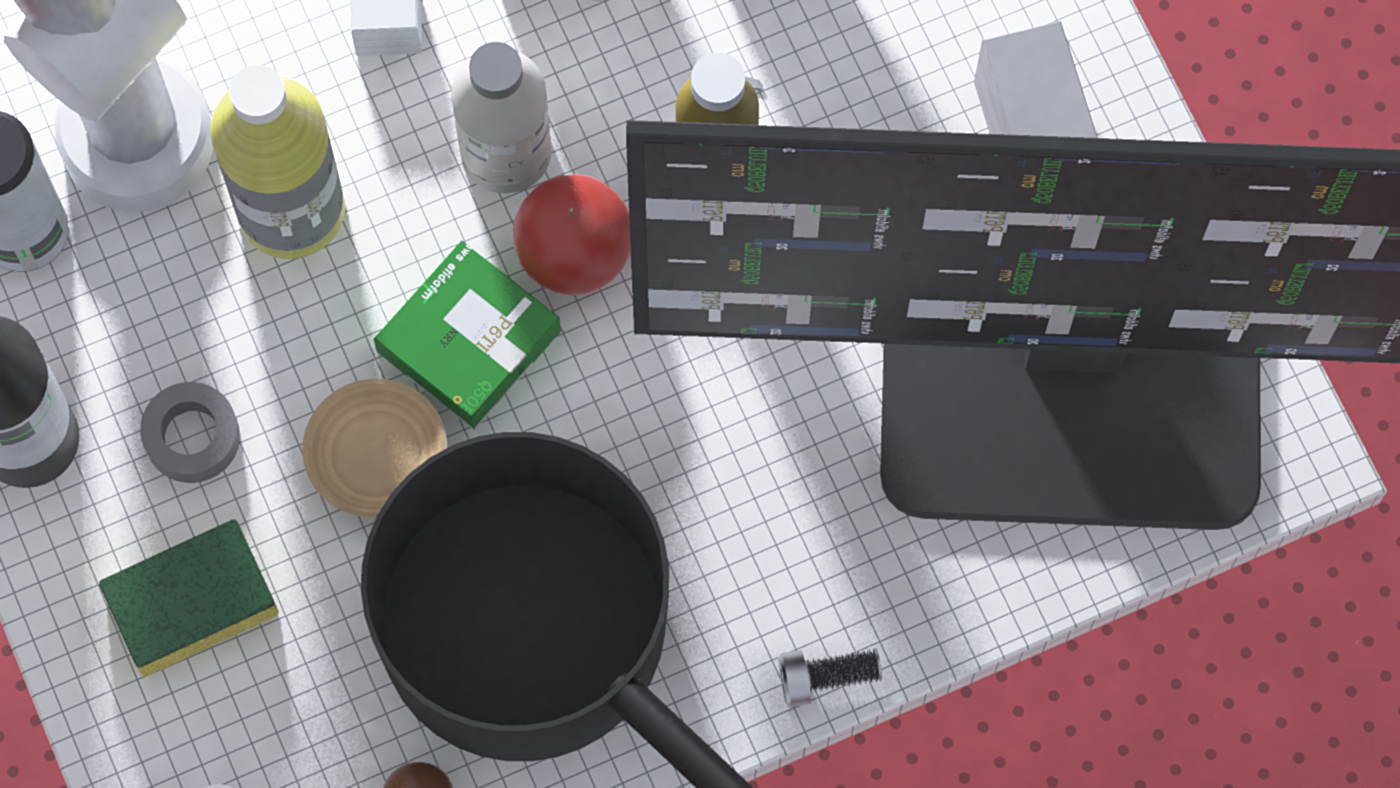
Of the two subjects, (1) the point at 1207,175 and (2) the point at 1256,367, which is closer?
(1) the point at 1207,175

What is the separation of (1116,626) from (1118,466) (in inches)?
31.88

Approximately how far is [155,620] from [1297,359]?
2.171 feet

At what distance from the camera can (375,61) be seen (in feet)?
7.506

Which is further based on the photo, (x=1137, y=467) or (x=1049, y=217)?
(x=1137, y=467)

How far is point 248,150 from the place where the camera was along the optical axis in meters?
2.110

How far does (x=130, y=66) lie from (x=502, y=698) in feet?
1.355

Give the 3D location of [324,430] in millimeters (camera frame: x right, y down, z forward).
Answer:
(-218, 21, 2210)

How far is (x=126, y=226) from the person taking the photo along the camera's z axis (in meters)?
2.256

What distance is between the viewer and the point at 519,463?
2166mm

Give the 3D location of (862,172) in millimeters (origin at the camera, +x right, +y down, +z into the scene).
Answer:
(81, -110, 1892)

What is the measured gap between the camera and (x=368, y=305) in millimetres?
2242

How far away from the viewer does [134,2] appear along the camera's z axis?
2.078 meters

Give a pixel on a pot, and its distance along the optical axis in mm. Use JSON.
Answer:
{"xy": [526, 603], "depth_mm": 2185}

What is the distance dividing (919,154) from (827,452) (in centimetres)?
38.4

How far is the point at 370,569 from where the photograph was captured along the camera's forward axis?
2.112 metres

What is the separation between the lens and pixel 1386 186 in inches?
74.11
